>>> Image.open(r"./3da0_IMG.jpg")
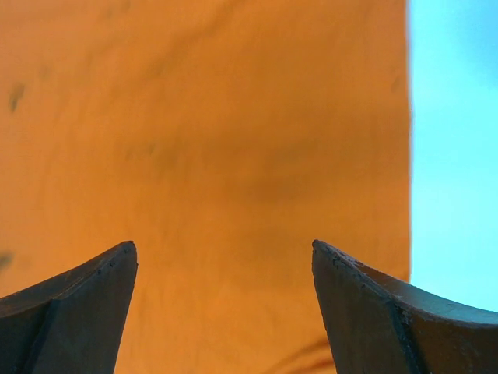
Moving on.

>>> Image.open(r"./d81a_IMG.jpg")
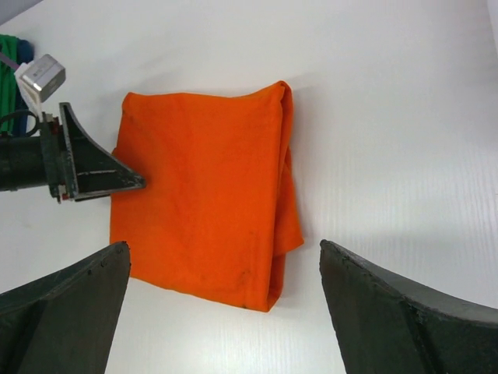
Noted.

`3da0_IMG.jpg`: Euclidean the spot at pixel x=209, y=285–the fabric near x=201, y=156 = 3.4 inches.
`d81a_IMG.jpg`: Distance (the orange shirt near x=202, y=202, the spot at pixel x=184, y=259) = 2.6 inches.
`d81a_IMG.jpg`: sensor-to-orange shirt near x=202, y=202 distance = 14.7 inches.
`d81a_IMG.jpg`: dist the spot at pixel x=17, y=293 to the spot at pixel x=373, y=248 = 11.2 inches.
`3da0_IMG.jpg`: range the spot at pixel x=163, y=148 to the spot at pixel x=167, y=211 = 1.6 inches.
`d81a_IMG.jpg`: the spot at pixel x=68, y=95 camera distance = 21.0 inches.
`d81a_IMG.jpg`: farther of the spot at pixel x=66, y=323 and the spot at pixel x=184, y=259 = The spot at pixel x=184, y=259.
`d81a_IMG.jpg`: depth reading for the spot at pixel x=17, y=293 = 3.2 inches.
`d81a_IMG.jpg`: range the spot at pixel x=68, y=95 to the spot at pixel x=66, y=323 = 21.4 inches.
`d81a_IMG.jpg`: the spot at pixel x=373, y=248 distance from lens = 12.2 inches.
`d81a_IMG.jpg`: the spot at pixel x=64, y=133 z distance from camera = 13.5 inches.
